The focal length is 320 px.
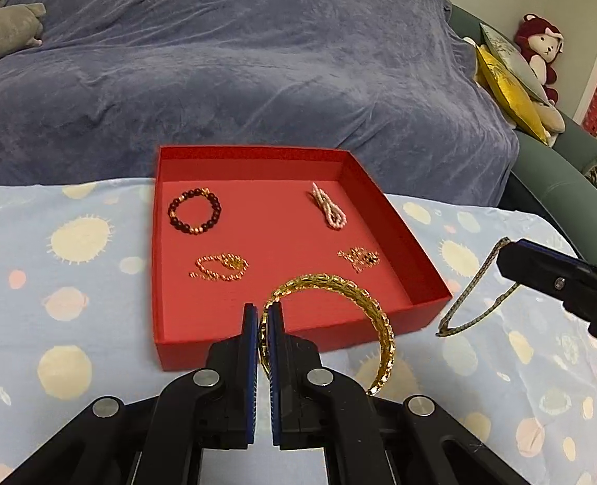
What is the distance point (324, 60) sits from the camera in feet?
3.08

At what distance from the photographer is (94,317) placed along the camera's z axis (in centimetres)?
21.6

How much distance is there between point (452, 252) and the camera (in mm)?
400

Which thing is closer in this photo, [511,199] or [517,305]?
[517,305]

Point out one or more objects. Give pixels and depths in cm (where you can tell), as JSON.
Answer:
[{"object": "red tray", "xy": [293, 155], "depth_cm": 39.2}, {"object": "gold cuff bracelet", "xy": [373, 317]}]

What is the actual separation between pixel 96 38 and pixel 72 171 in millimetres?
511

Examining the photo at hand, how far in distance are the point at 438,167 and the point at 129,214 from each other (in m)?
0.91

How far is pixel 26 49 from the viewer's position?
629 mm

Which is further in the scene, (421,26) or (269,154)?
(421,26)

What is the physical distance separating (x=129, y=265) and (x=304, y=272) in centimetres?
16.4

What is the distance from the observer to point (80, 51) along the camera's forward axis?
0.67 m

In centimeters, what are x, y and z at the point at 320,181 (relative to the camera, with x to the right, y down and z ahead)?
(3.1, -8.1, 42.9)

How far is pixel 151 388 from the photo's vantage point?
0.19 metres

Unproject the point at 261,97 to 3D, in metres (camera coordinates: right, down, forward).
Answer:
(-0.083, -0.346, 0.717)

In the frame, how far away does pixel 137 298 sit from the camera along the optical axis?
0.24 m

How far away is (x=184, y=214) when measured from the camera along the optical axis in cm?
32.7

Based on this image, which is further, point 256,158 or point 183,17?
point 183,17

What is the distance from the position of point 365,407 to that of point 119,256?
26.8cm
